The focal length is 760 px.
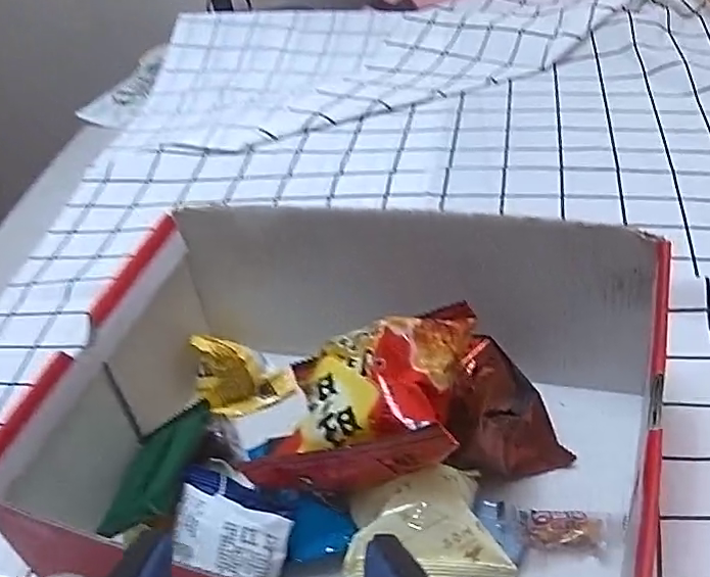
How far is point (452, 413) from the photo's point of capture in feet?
1.154

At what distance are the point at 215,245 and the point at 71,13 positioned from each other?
34.31 inches

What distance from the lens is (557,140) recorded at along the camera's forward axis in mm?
659

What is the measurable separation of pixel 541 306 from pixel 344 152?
0.339 metres

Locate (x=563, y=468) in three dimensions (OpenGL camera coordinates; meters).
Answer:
(0.112, -0.092, -0.385)

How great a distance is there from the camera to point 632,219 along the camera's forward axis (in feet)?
1.807

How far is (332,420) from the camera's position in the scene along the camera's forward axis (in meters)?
0.318

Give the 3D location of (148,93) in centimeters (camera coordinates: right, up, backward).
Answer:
(-25.1, 24.7, -90.3)

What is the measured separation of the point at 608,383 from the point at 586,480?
6.5 centimetres

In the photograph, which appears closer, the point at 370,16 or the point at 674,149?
the point at 674,149

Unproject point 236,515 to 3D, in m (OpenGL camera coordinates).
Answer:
(-0.055, -0.106, -0.343)

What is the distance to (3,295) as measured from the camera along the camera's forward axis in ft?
2.002

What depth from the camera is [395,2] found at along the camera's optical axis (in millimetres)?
969

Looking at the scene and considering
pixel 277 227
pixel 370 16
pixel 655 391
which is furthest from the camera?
pixel 370 16

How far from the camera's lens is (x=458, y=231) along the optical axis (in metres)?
0.393

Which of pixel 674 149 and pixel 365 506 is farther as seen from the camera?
pixel 674 149

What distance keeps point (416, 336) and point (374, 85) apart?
50.0 centimetres

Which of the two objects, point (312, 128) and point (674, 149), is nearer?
point (674, 149)

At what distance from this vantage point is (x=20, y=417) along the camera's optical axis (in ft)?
1.083

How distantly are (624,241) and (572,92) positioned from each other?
414mm

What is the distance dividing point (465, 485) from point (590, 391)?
0.122 meters

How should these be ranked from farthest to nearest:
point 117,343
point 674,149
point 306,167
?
1. point 306,167
2. point 674,149
3. point 117,343

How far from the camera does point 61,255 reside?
64.1 cm
